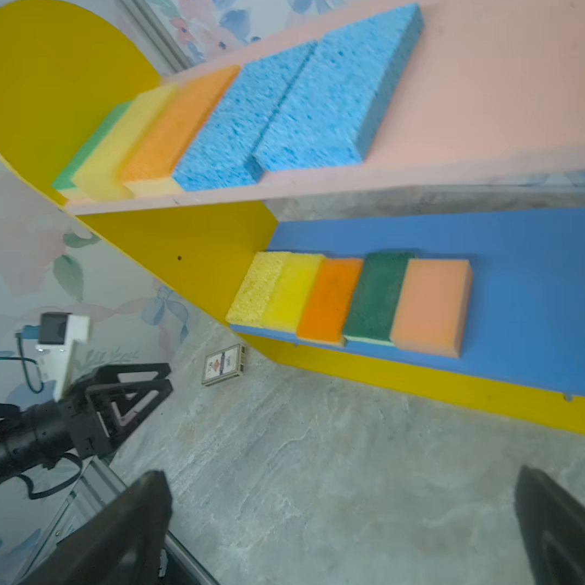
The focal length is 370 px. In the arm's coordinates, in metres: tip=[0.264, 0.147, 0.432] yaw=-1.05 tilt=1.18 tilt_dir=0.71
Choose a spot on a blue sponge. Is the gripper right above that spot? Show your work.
Blue sponge: at (218, 163)
Going straight down, the gripper lands at: (504, 561)
Error right in the picture ≈ -0.081 m
Error up in the picture ≈ 0.182 m
Picture right, in the arm's axes = (cos(yaw), sin(yaw)) = (cos(-1.05), sin(-1.05)) = (0.498, -0.867)
Picture up, in the arm's axes = (-sin(yaw), cos(yaw)) = (0.867, 0.498)
Move = error right × picture right + error up × picture up = -0.081 × (0.498, -0.867) + 0.182 × (0.867, 0.498) = (0.117, 0.161) m
Target = tip + move = (0.264, 0.147) + (0.117, 0.161) = (0.381, 0.308) m
Length of the move = √(0.117² + 0.161²) = 0.199 m
Lined up (within 0.02 m)? 0.199 ≥ 0.02, so no
